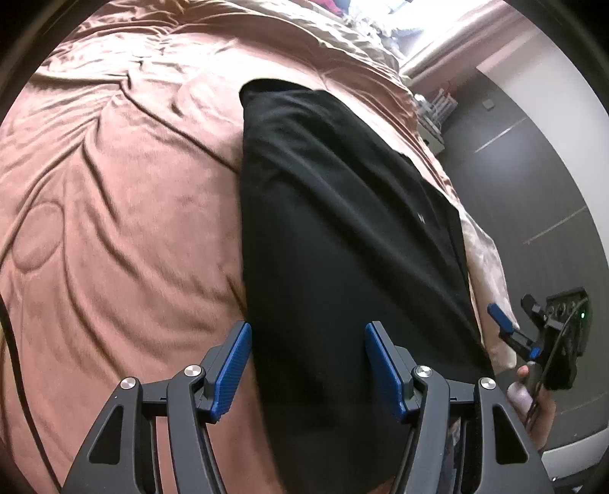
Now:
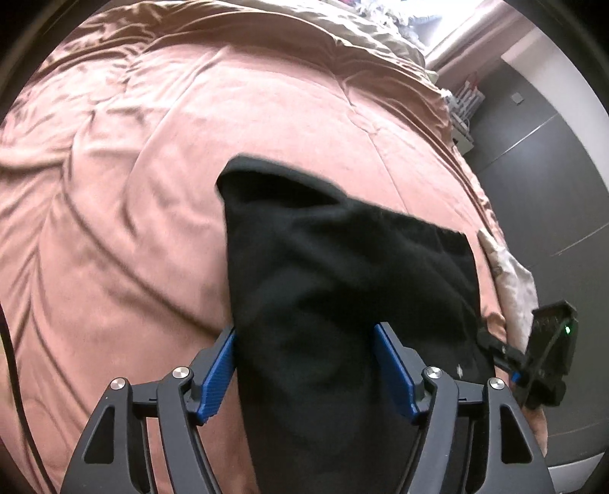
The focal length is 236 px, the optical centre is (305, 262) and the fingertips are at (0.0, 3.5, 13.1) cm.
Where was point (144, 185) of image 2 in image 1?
[187, 97]
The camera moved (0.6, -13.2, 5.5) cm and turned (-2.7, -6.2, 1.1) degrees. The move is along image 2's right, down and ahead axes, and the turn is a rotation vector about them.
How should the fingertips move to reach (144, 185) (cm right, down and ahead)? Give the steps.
Match in image 1: (187, 97)
Lens distortion: too large to triangulate
Depth ≈ 13.9 cm
Right of the camera ≈ -12.0 cm
Down from the camera ≈ -5.7 cm
From the fingertips = (right, down, depth) - fingertips = (-12.0, -5.7, 13.9) - (0.0, 3.5, 13.1) = (-12.0, -9.2, 0.8) cm
Between the fingers? no
